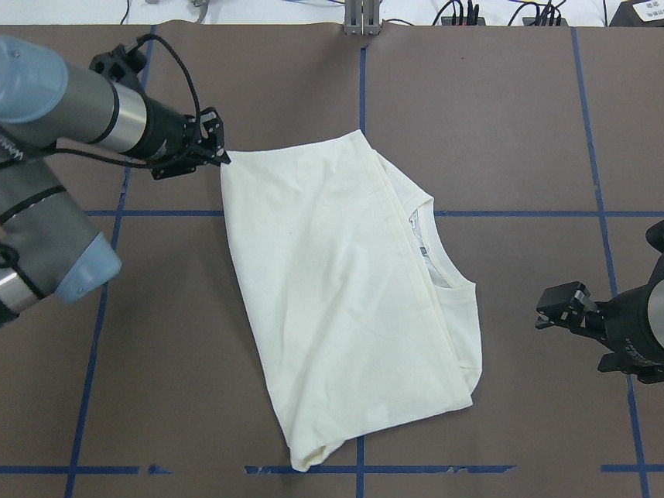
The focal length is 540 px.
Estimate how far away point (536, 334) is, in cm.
82.8
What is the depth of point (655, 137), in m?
0.96
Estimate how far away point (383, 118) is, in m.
0.97
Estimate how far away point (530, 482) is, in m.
0.76
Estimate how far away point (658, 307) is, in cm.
45.4
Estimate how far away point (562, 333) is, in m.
0.83
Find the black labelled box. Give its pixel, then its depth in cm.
(633, 13), 111.4 cm
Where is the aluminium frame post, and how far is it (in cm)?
(361, 17), 99.5 cm
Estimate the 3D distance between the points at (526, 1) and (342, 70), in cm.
49.0
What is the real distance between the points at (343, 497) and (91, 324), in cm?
46.0
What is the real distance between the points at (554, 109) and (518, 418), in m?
0.56
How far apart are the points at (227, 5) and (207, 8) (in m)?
0.04
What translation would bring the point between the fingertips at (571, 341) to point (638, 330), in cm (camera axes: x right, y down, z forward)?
0.2, -2.9, -16.1
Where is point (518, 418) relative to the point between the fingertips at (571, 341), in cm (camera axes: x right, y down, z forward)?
-2.5, 12.8, 14.4
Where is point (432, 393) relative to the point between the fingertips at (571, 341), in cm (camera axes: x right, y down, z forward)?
-14.9, 9.1, 14.5
